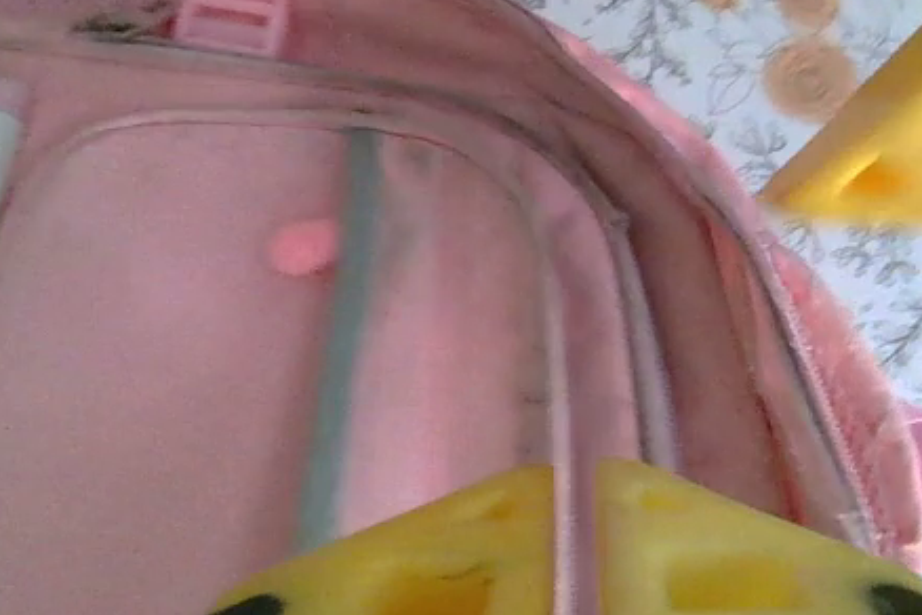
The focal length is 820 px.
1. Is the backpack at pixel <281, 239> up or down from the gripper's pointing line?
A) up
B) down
B)
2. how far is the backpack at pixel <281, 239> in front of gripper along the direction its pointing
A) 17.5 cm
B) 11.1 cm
B)
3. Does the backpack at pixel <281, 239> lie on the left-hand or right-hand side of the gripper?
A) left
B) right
A)
